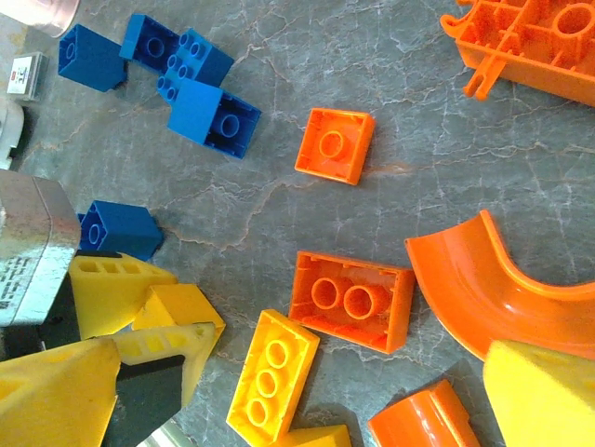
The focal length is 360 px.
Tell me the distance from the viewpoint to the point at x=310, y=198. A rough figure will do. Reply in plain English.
Maybe 0.19m.

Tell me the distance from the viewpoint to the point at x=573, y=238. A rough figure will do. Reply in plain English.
Maybe 0.12m.

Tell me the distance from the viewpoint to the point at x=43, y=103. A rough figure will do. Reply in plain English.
Maybe 0.42m.

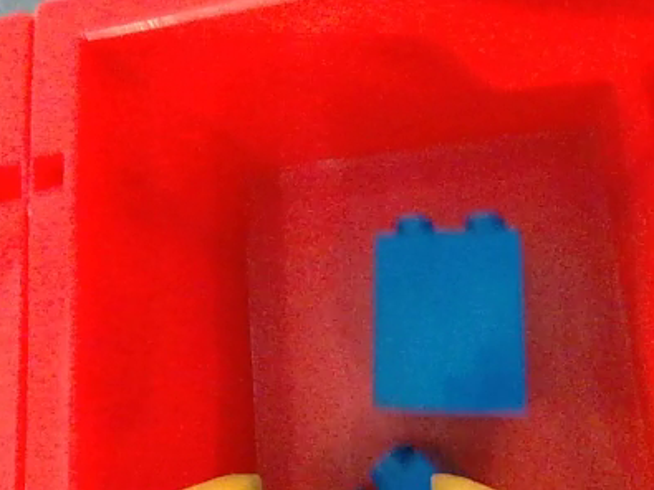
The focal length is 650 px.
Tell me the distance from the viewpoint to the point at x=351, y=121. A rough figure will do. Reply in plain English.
Maybe 0.16m.

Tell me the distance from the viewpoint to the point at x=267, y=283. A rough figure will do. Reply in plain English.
Maybe 0.18m.

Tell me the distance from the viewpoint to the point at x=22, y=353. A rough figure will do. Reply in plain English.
Maybe 0.11m.

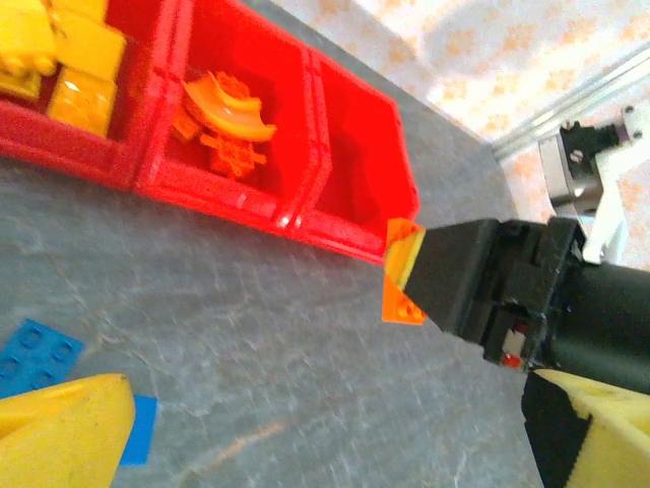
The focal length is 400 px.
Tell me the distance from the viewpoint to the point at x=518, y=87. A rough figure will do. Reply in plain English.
Maybe 0.73m.

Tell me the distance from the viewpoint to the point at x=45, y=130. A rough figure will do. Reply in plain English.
Maybe 0.22m.

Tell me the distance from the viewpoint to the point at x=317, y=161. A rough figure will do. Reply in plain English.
Maybe 0.31m.

